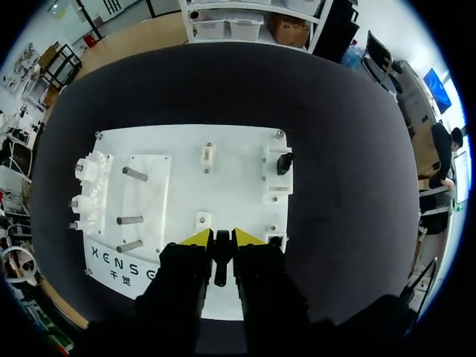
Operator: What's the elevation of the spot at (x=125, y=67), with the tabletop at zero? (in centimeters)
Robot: 0.0 centimetres
